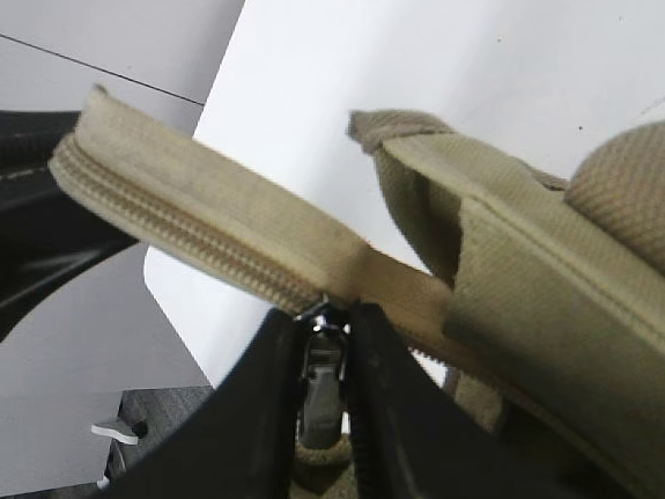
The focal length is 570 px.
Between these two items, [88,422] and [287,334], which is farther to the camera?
[88,422]

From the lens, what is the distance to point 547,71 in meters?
0.342

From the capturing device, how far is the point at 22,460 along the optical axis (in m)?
1.991

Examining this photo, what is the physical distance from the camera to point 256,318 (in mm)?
539

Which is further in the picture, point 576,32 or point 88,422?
point 88,422

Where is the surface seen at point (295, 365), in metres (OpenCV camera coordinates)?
(-0.007, 0.021, 0.102)

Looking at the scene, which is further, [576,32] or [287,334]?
[576,32]

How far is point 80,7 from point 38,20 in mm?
48

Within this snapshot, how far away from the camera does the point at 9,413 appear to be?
1.881 m

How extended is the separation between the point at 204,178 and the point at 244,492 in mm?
65

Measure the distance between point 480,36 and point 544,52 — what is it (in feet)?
0.166

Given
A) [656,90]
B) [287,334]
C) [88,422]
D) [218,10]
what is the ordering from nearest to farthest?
1. [287,334]
2. [656,90]
3. [218,10]
4. [88,422]

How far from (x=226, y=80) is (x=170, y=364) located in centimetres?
69.8

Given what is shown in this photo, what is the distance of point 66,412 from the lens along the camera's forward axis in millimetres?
2015

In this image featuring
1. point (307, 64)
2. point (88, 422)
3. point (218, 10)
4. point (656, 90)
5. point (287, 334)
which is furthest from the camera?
point (88, 422)

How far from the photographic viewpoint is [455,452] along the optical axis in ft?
0.231

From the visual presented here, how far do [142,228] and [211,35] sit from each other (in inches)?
27.98

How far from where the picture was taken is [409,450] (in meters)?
0.070

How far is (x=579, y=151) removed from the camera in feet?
1.065

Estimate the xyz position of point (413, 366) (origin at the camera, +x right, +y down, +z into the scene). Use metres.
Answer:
(0.013, 0.019, 0.093)

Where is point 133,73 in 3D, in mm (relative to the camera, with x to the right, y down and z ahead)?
(-258, -228, 735)

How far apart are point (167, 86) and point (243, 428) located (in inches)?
30.00

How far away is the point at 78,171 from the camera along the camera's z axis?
0.110 m
